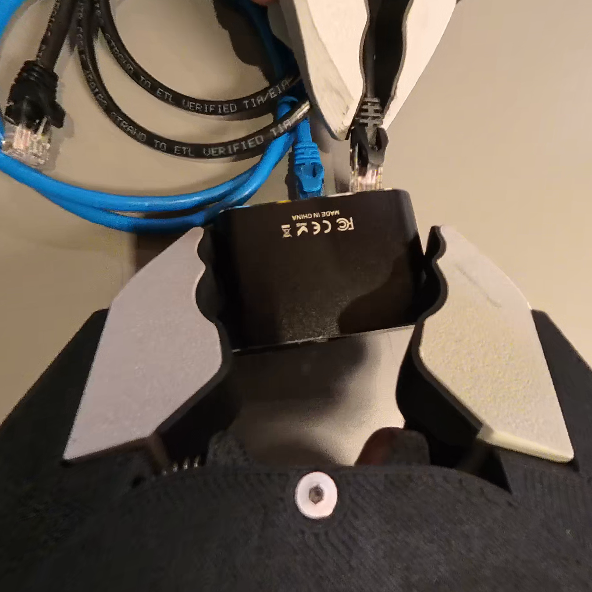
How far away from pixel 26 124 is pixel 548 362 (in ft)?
0.574

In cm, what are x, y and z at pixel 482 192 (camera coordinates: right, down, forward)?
(9.4, -5.3, 16.5)

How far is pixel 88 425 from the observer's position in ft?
0.228

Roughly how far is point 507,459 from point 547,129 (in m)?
0.196

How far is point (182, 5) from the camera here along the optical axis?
5.99 inches

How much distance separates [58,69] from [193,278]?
0.395 ft

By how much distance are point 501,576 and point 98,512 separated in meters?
0.053

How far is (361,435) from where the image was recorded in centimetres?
14.8

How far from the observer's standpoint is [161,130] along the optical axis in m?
0.147

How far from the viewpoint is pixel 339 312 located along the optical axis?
0.391ft

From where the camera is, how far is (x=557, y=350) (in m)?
0.074

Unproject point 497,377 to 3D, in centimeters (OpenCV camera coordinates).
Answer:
(4.1, 1.6, 7.0)

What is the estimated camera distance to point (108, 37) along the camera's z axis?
137 mm

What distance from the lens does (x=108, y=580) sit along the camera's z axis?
0.049 m

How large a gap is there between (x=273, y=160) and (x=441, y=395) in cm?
11.4

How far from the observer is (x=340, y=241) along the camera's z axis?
0.123m

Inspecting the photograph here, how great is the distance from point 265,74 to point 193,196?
2.83 inches

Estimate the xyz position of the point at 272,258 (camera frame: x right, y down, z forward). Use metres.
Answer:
(-0.007, -0.014, 0.123)
